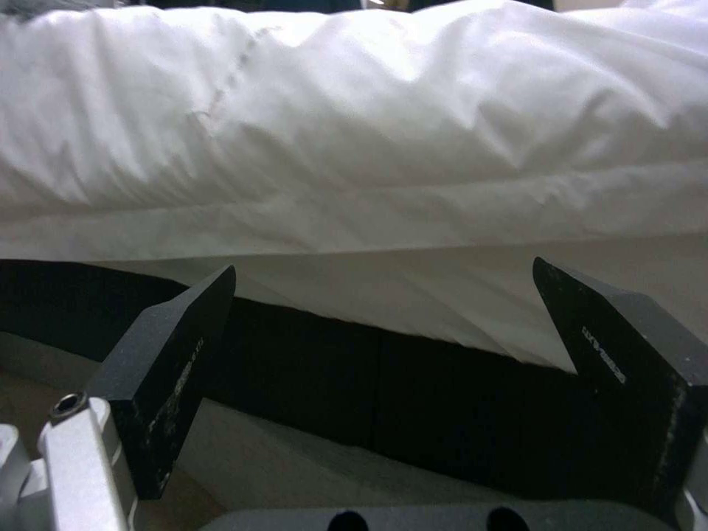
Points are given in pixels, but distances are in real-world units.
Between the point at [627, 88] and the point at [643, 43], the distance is 27 mm.
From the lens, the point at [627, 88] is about 241 mm away.
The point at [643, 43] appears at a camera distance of 243 mm.
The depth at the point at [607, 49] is 253 mm.
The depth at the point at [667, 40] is 238 mm.
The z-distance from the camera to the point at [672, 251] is 256 mm.
